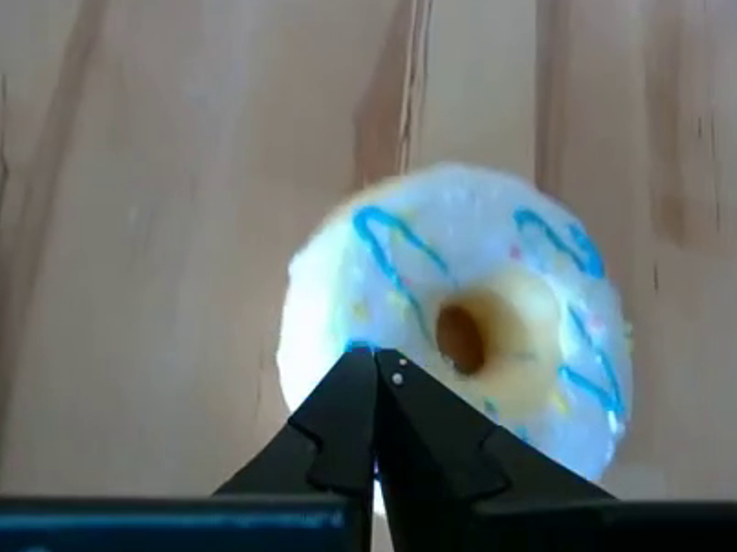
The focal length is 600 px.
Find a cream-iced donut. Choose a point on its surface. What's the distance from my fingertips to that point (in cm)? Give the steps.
Where the fingertips would meet: at (382, 380), depth ~ 11.0 cm
Cream-iced donut: at (446, 272), depth ~ 12.7 cm
Forward = object depth - fingertip depth = 12.7 - 11.0 = 1.7 cm
Right of the fingertips ~ 1.5 cm
Down from the fingertips ~ -2.0 cm
Straight-line distance = sqrt(forward**2 + right**2 + down**2) = sqrt(1.7**2 + 1.5**2 + (-2.0)**2) = 3.0 cm
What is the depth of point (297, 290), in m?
0.126
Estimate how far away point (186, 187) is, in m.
0.143
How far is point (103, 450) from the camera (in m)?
0.123
